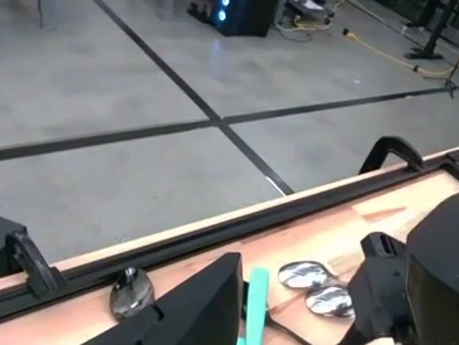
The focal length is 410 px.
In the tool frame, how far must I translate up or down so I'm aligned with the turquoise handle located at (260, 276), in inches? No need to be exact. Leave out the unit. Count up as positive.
-6
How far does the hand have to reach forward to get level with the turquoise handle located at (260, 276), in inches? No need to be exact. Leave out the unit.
10
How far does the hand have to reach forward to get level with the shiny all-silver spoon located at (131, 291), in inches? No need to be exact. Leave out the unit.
9
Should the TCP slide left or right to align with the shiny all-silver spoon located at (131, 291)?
left
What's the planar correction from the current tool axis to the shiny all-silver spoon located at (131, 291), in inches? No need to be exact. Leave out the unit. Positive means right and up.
[-6, -6]
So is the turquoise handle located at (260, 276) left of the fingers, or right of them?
left
